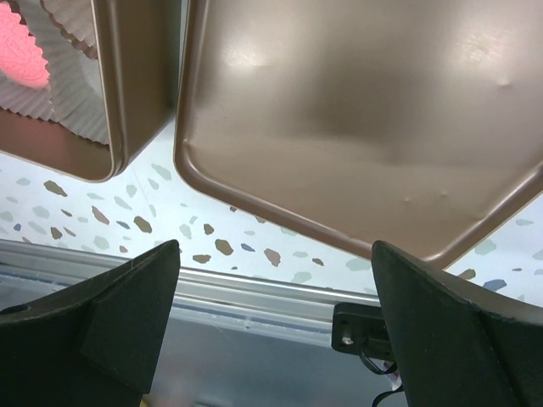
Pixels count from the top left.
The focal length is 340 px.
Seen from the wrist camera, the pink cookie near (23,63) is offset from the fingertips by 14cm left.
The lateral correction needed for the lid near (357,123) is to the right.
The range from the camera to the lid near (357,123) is 17cm.
The pink cookie near (23,63) appears at a camera distance of 19cm.
